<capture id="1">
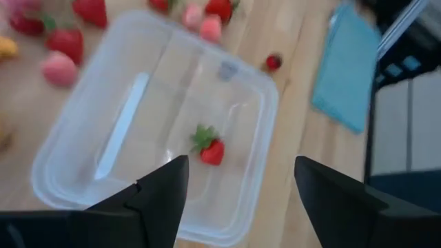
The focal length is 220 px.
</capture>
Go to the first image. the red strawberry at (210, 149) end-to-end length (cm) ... 4.2
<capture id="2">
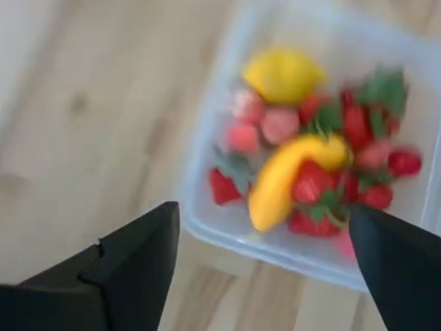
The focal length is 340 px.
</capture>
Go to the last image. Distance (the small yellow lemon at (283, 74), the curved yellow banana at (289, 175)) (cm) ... 7.5
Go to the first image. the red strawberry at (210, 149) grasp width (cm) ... 2.7
